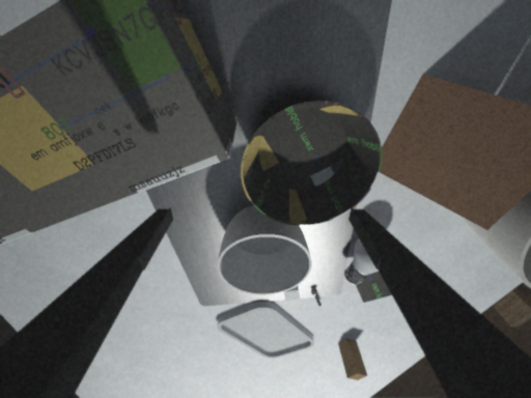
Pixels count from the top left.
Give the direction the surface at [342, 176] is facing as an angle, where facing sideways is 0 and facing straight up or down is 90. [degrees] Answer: 21
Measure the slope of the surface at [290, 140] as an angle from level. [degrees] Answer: 0
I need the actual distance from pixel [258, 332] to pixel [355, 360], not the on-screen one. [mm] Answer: 197
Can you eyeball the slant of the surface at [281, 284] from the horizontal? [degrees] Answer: 88
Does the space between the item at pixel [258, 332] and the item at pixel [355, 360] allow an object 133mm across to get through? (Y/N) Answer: N.
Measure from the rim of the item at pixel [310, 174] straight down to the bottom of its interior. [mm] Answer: 42
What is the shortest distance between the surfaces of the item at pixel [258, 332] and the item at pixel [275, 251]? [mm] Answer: 114
